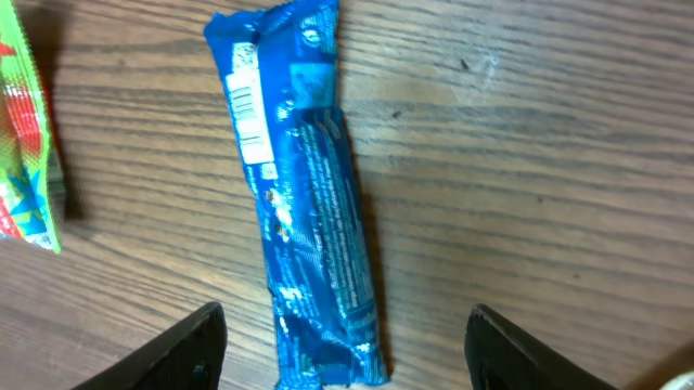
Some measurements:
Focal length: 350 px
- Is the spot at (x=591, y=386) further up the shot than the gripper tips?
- No
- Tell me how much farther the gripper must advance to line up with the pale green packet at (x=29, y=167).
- 0.102 meters
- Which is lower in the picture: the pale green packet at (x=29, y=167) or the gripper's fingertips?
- The gripper's fingertips
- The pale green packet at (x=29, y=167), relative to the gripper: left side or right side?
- Left
